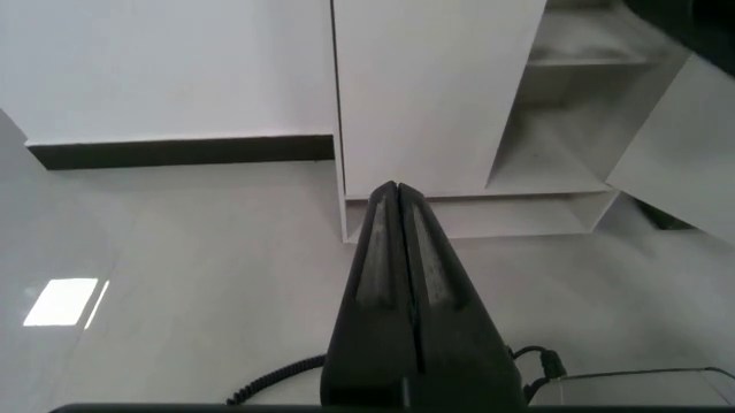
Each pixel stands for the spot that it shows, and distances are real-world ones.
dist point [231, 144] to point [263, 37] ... 10.4in
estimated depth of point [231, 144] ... 34.9in
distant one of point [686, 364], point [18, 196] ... point [18, 196]
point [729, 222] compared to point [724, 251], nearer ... point [729, 222]
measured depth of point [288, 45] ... 29.5in
